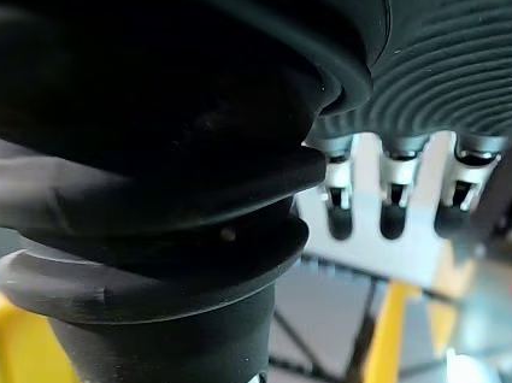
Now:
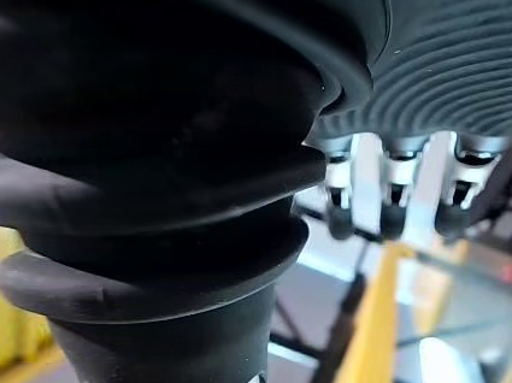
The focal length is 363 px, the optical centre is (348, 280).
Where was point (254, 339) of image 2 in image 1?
on the gripper
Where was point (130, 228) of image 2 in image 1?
on the gripper
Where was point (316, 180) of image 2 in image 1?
on the gripper
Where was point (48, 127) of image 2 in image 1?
on the gripper
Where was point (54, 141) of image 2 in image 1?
on the gripper
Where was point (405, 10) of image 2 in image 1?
on the gripper
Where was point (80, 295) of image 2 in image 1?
on the gripper
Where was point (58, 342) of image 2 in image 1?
on the gripper
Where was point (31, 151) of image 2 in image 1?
on the gripper
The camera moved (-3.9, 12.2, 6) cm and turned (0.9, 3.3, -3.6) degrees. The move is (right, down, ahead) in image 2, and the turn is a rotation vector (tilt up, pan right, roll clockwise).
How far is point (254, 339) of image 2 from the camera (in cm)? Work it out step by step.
In image 1: it moves with the camera, so can't triangulate
Estimated depth ≈ 6.8 cm
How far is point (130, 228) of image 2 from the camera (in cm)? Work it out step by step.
In image 1: it moves with the camera, so can't triangulate
Estimated depth ≈ 4.6 cm
